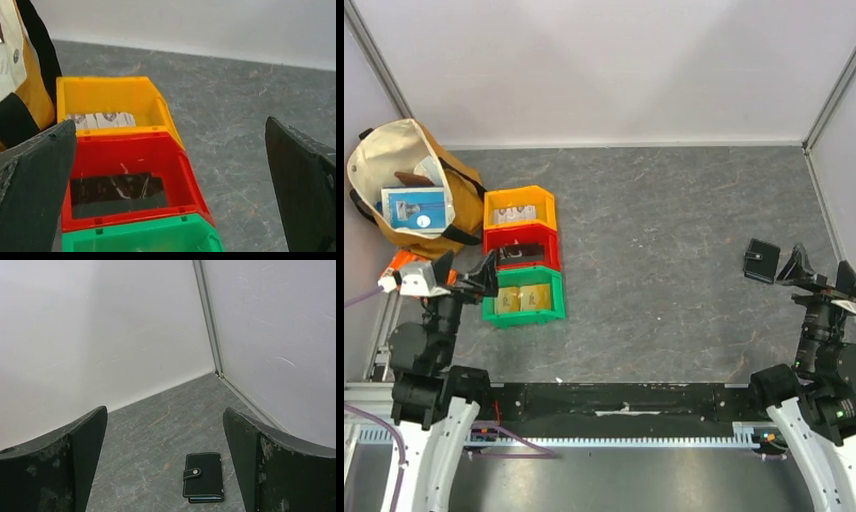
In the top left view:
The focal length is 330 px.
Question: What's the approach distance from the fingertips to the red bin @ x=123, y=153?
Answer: 13.4cm

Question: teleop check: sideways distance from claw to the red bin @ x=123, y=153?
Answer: 6.5cm left

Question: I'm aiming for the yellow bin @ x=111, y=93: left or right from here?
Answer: Left

